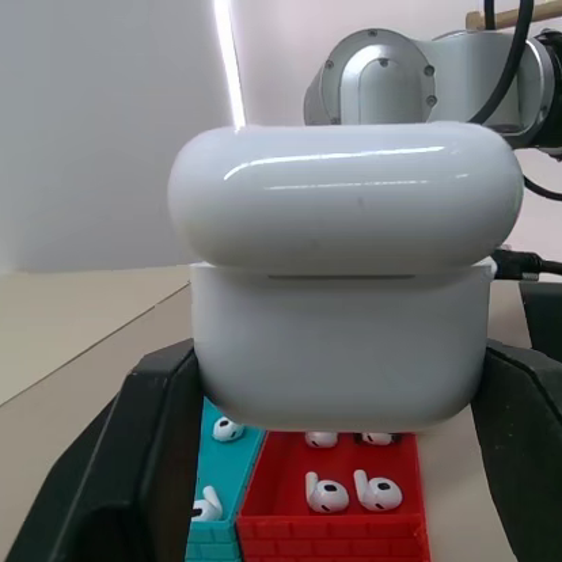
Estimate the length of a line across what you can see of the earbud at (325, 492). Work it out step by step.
True span ≈ 1.9 cm
Opposite edges: (306, 492), (346, 492)
Span in the image = 346 - 306 = 40 px
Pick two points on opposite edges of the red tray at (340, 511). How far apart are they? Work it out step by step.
True span ≈ 8.0 cm
Opposite edges: (240, 511), (424, 511)
Span in the image = 424 - 240 = 184 px
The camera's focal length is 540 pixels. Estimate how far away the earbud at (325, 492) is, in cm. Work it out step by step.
Depth = focal length · true span / span in the image = 540 · 1.9 / 40 = 25.6 cm
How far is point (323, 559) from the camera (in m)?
0.199
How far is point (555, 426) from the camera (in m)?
0.067
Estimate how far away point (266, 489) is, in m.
0.240
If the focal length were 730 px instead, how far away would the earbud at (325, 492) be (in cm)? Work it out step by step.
Depth = focal length · true span / span in the image = 730 · 1.9 / 40 = 34.7 cm
